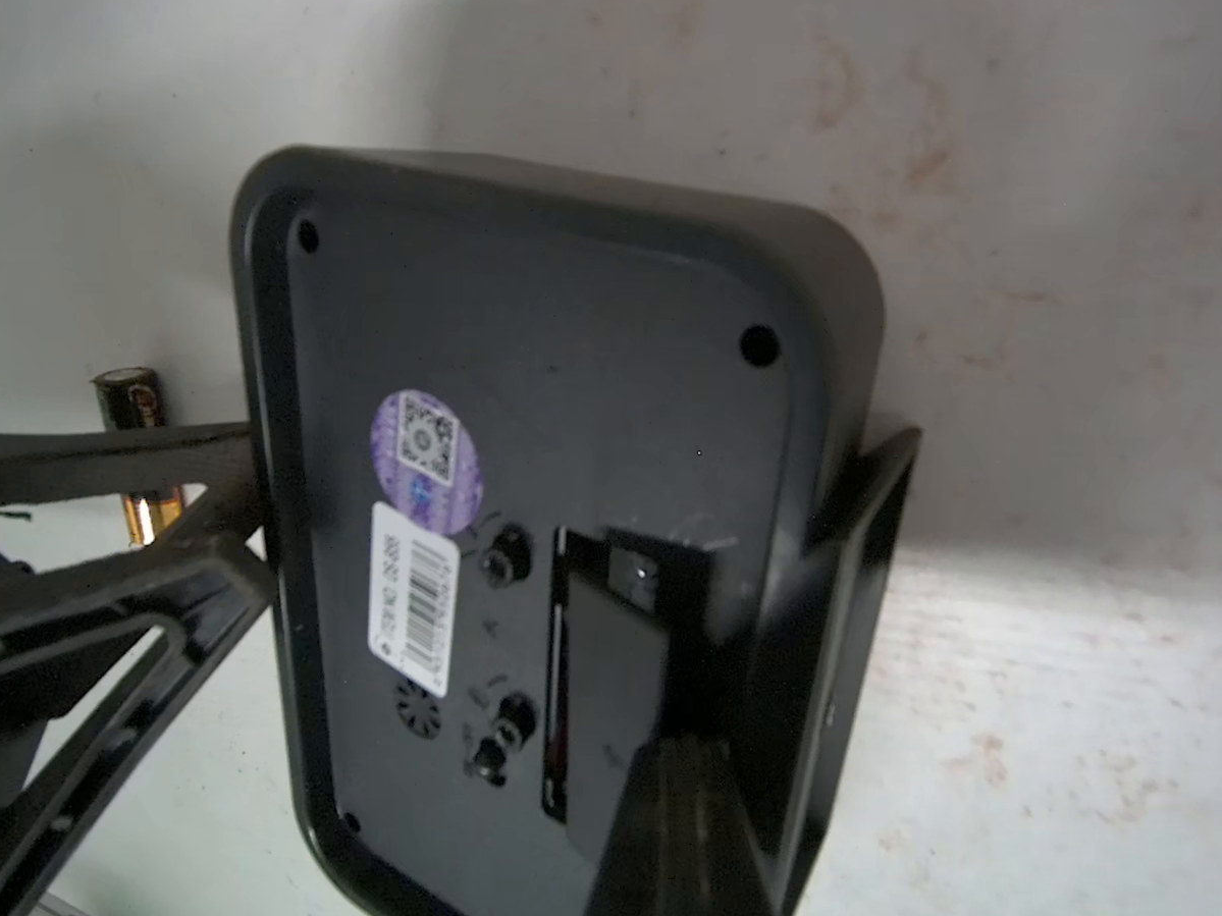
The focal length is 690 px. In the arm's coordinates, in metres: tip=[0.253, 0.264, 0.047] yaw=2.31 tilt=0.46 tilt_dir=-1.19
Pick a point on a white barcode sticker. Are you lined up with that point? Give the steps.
White barcode sticker: pixel (411, 557)
Going straight down, the gripper lands at: (763, 607)
Offset right in the image ≈ -0.049 m
Offset up in the image ≈ 0.019 m
Image right, in the arm's axes = (cos(yaw), sin(yaw)) = (cos(2.31), sin(2.31)) = (-0.674, 0.739)
Image up, in the arm's axes = (-sin(yaw), cos(yaw)) = (-0.739, -0.674)
Move = offset right * image right + offset up * image up = -0.049 * (-0.674, 0.739) + 0.019 * (-0.739, -0.674) = (0.019, -0.049) m
Target = tip + move = (0.253, 0.264) + (0.019, -0.049) = (0.272, 0.215) m
Length of the move = sqrt(0.019^2 + (-0.049)^2) = 0.053 m
Lined up (within 0.02 m)? 0.053 >= 0.02, so no
